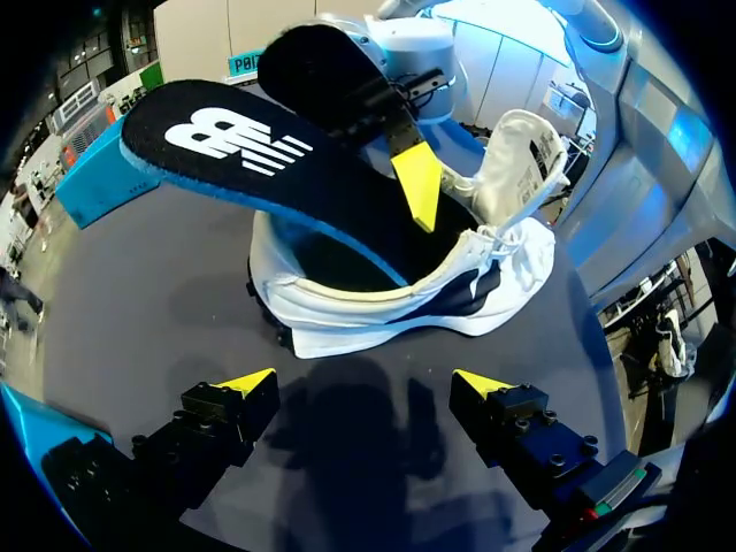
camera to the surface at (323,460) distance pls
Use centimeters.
14.8 centimeters
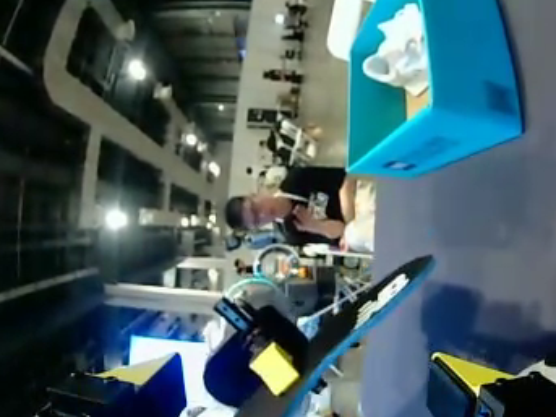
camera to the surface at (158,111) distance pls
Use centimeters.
743.5 centimeters
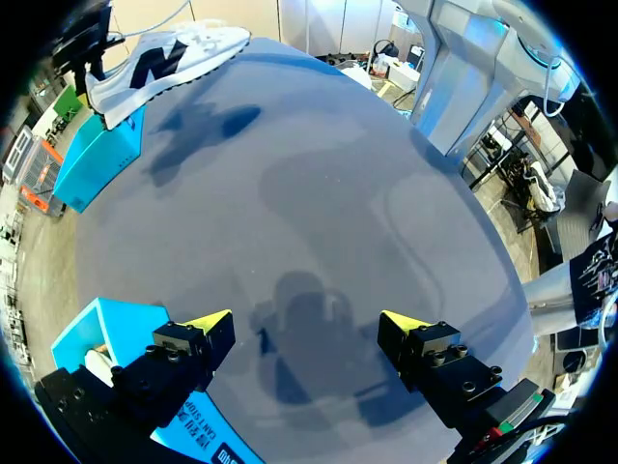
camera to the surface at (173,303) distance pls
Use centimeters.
26.6 centimeters
